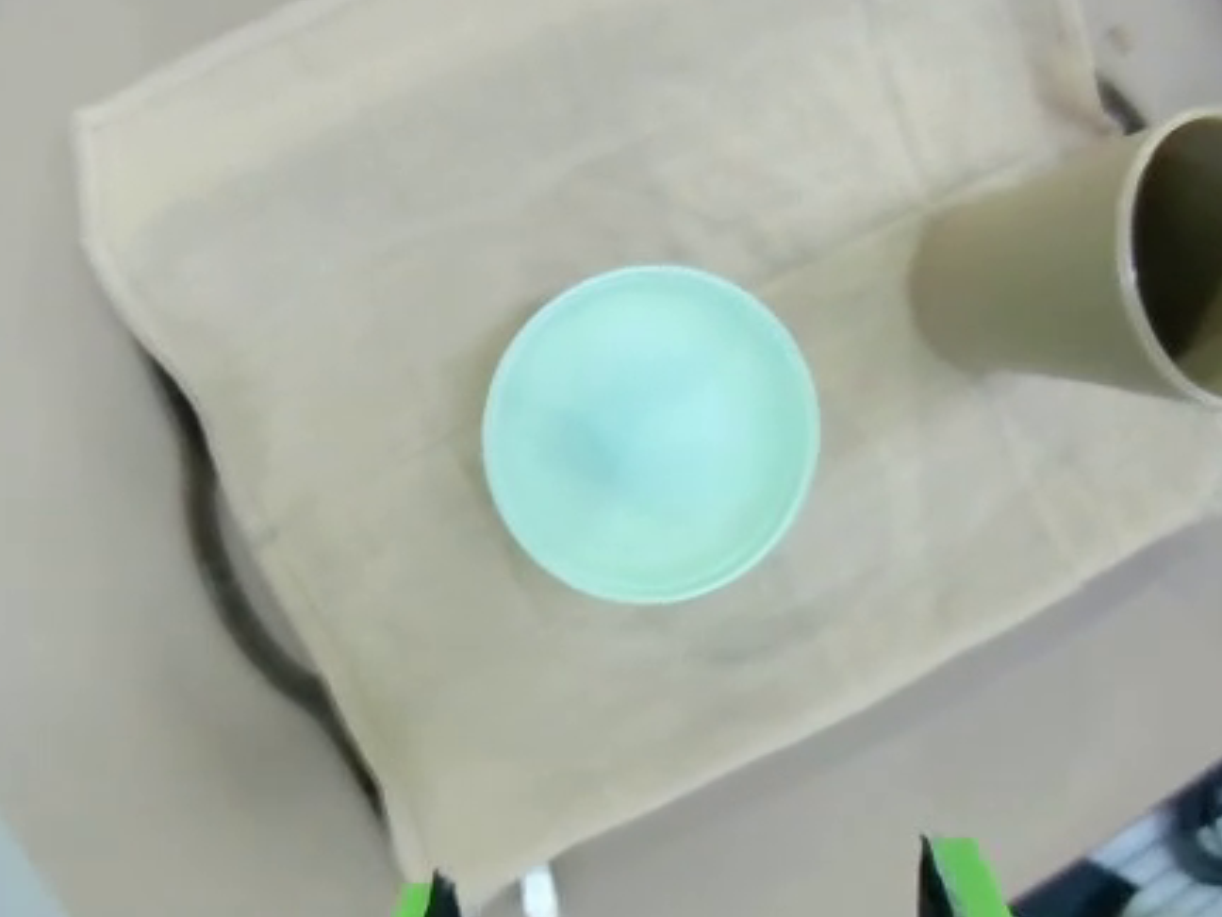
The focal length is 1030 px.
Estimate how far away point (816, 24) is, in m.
0.382
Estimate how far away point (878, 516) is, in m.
0.416
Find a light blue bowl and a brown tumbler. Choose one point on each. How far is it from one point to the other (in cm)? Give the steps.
Light blue bowl: pixel (652, 406), depth ≈ 37.0 cm
Brown tumbler: pixel (1062, 287), depth ≈ 28.8 cm
Gap across the image ≈ 12.7 cm
Depth gap = 37.0 − 28.8 = 8.2 cm
Straight-line distance = √(gap across the image² + depth gap²) = √(12.7² + 8.2²) = 15.1 cm
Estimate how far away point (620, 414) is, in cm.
36.9
